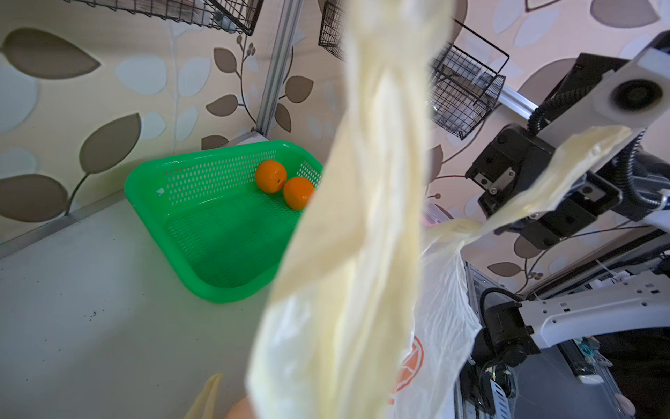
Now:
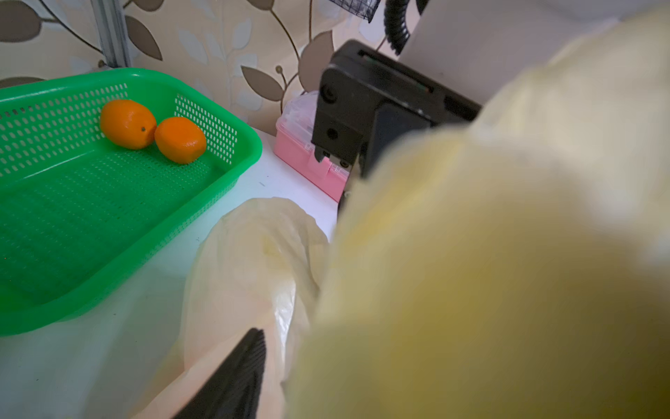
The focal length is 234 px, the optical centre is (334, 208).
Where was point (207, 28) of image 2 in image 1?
[329, 117]
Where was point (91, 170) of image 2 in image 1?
[241, 202]
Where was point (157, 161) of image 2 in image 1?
[279, 204]
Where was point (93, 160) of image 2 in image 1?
[243, 195]
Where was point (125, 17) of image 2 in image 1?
[277, 104]
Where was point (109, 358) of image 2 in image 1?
[236, 342]
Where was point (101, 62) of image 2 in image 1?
[252, 128]
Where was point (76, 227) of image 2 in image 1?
[229, 240]
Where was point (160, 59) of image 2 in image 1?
[289, 131]
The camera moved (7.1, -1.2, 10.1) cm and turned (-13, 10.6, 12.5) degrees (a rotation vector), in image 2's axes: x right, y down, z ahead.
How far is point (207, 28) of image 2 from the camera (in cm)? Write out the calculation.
Same point in image 1: (329, 117)
Lens distortion: small, but non-square pixels can throw off triangulation
Depth ~ 51.5 cm
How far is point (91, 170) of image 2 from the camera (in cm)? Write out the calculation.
Same point in image 1: (241, 202)
Lens distortion: small
Without the rotation = (241, 202) rotated by (13, -10.6, -12.5) degrees = (178, 173)
Parallax in x = 178 - 91 = 87 px
Pixels from centre = 178 - 334 = -156 px
Depth = (focal length * move right - pixels from centre * move ahead) / parallax = (234 * 7.1 - (-156) * 10.1) / 87 = (1661.4 - (-1575.6)) / 87 = 3237 / 87 = 37.2 cm
